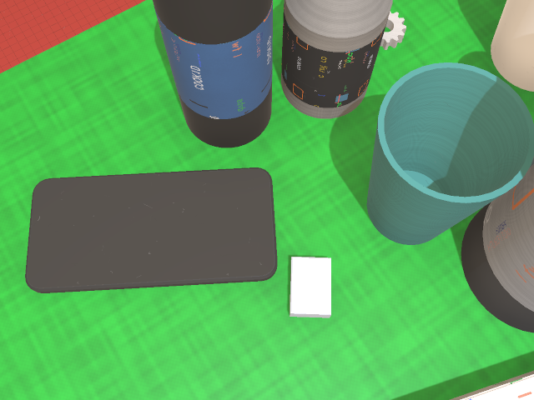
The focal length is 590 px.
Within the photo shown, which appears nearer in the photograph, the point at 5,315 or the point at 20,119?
the point at 5,315

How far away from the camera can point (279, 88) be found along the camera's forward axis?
410 millimetres

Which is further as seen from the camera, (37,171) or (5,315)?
(37,171)

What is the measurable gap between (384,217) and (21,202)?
9.02 inches

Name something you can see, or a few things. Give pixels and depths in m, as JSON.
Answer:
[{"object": "cup", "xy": [445, 150], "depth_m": 0.352}, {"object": "block", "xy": [310, 287], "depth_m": 0.348}]

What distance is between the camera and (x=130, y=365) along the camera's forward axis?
0.345m

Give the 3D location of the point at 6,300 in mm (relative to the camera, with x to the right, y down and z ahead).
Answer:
(-158, 61, 359)

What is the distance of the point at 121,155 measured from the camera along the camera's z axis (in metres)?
0.392

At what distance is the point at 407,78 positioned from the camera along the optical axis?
0.291 metres

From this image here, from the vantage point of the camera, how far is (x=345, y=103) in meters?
0.387

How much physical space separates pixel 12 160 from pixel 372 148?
0.238 meters

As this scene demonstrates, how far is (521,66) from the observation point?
0.389 metres

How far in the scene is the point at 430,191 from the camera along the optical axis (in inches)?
10.61

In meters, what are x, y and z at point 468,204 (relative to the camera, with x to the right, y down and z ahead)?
(0.092, 0.002, 0.271)

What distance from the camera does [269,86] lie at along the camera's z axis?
361mm

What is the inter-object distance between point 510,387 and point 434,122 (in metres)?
0.148

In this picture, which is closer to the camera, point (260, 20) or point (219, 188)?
point (260, 20)

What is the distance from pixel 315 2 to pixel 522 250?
16.3cm
